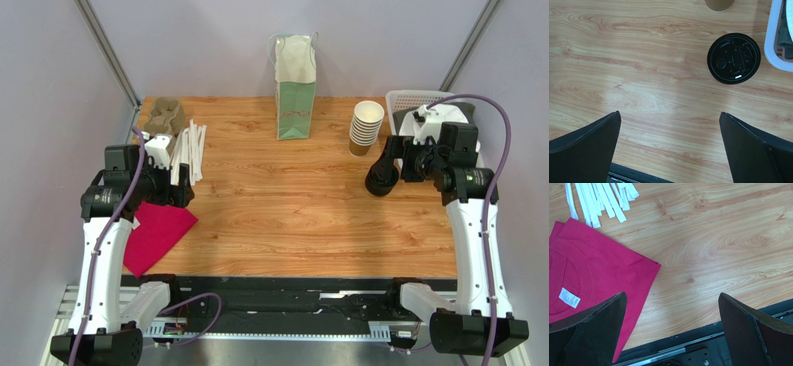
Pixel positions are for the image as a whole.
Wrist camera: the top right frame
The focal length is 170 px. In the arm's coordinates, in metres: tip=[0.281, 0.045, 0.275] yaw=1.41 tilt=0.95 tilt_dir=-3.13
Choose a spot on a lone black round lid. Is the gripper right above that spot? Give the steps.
Lone black round lid: at (734, 58)
Where the gripper would land: (697, 108)
Offset right in the picture ≈ 0.076 m
Offset up in the picture ≈ 0.093 m
Picture right, in the arm's axes = (cos(yaw), sin(yaw)) = (cos(1.41), sin(1.41)) = (0.160, 0.987)
Picture up, in the arm's axes = (-sin(yaw), cos(yaw)) = (-0.987, 0.160)
Move = offset right × picture right + offset up × picture up = 0.076 × (0.160, 0.987) + 0.093 × (-0.987, 0.160) = (-0.080, 0.090) m
Goal = tip + move = (0.281, 0.045) + (-0.080, 0.090) = (0.201, 0.135) m
Distance to move = √((-0.080)² + 0.090²) = 0.120 m
Lined up (within 0.02 m)? 0.120 ≥ 0.02, so no
